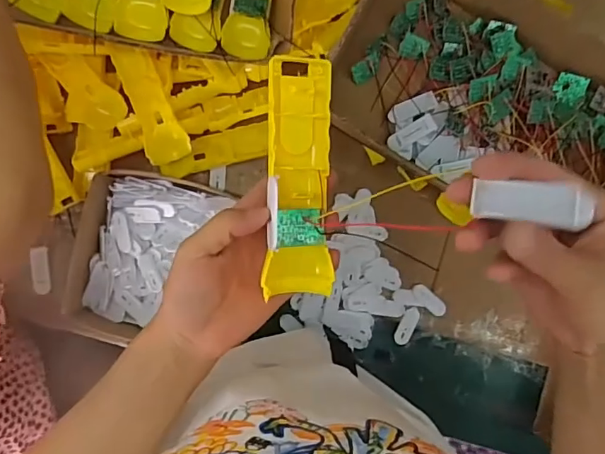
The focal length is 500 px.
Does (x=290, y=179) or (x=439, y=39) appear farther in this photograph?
(x=439, y=39)

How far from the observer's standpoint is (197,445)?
24.5 centimetres

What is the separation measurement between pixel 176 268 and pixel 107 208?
0.301 metres

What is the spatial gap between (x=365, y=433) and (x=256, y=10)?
0.429 meters

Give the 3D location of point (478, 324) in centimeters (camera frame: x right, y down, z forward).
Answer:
(22.5, 12.5, 63.3)

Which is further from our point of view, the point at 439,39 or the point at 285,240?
the point at 439,39

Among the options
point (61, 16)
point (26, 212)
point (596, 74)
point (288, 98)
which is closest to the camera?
point (288, 98)

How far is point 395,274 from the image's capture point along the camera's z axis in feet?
2.043

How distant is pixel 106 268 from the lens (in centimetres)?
58.1

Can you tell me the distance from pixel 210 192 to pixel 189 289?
0.261 meters

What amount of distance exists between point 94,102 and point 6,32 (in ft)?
0.666

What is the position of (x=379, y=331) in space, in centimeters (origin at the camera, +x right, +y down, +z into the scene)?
(9.7, 13.2, 62.9)

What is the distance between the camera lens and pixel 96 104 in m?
0.584

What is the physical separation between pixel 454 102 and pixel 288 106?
308mm

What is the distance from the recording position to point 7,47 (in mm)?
378

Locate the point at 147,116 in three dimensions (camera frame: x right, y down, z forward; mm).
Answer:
(-176, -125, 562)

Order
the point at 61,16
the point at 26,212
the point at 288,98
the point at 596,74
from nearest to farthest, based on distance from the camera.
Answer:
the point at 288,98
the point at 26,212
the point at 61,16
the point at 596,74

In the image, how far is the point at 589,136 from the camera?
58.7 centimetres

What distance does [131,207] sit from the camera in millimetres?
576

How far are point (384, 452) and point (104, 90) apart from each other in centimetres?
51.2

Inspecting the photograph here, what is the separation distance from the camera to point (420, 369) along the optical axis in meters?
0.631

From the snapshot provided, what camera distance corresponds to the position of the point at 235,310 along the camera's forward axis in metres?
0.342

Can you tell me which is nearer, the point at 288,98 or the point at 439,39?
the point at 288,98
